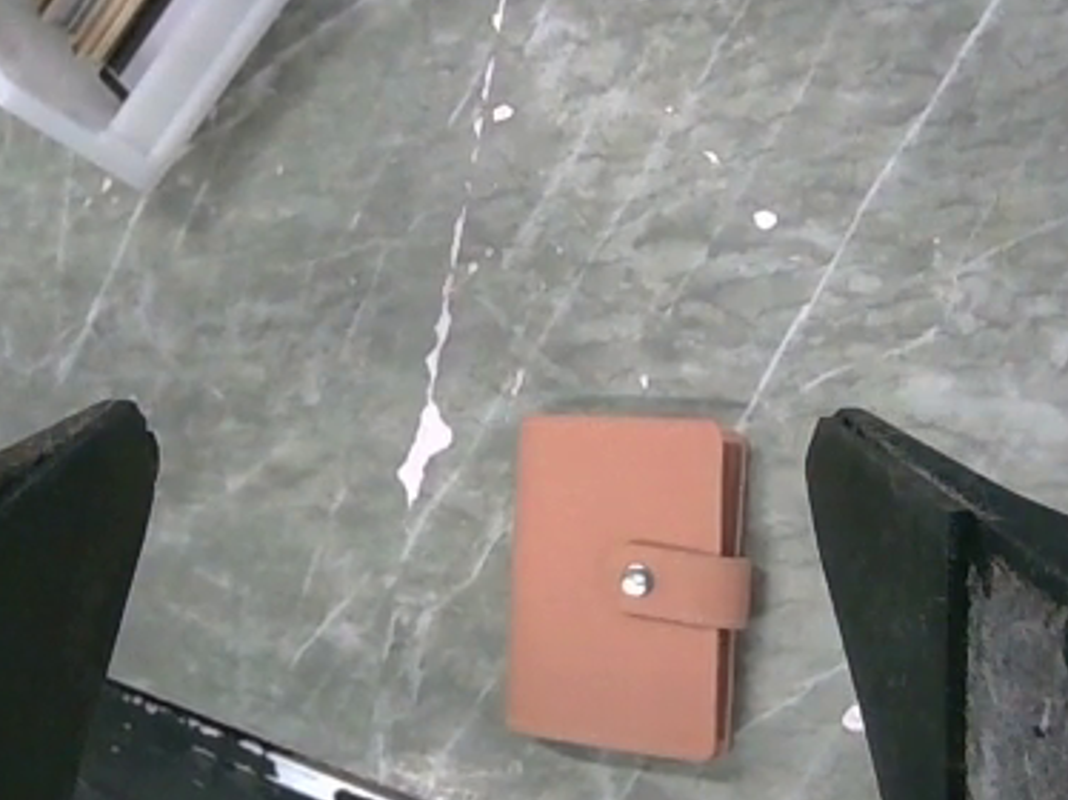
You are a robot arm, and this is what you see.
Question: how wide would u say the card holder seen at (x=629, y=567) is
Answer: about 80 mm

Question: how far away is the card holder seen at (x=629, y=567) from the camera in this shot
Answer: about 356 mm

